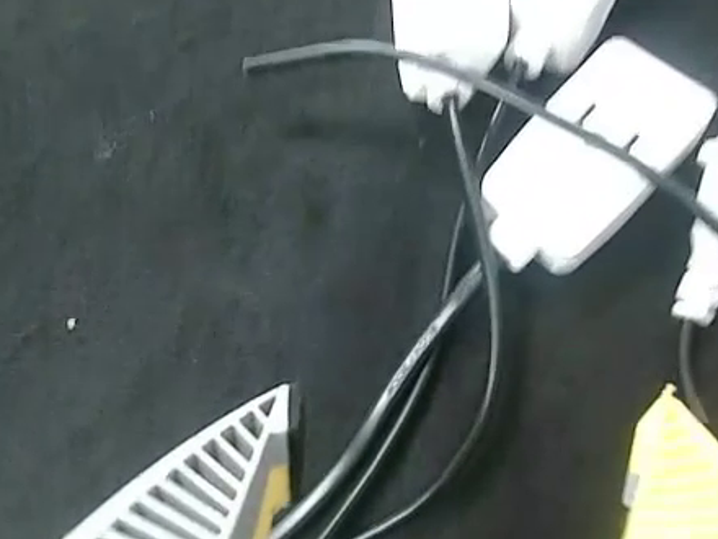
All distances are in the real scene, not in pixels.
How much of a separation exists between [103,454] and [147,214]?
6.2cm

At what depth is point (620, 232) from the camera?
0.582 ft

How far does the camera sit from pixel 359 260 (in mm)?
184

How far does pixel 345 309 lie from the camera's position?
18.1cm

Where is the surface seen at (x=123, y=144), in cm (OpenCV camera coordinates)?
(-6.4, -3.4, 20.2)

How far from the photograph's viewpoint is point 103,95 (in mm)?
207

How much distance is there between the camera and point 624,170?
0.539 feet

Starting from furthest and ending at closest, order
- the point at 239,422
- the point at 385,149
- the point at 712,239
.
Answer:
the point at 385,149
the point at 712,239
the point at 239,422

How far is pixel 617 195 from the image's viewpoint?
6.42 inches

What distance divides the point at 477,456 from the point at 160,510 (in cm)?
9.1

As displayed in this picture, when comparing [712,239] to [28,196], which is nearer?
[712,239]

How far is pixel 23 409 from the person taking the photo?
7.27 inches

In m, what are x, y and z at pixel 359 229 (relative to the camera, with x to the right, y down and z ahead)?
(0.000, -0.010, 0.186)

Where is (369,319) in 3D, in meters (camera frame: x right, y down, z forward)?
(0.003, 0.012, 0.180)

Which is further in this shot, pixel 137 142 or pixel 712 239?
pixel 137 142

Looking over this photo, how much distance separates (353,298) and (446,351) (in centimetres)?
2.6

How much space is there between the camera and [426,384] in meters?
0.173

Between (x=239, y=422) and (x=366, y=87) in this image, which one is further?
(x=366, y=87)

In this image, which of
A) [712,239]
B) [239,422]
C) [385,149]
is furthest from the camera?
[385,149]

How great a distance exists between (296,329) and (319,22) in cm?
8.5

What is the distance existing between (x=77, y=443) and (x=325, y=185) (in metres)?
0.089

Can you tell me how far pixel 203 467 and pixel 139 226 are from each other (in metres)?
0.105

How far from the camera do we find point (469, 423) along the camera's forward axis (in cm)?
17.0
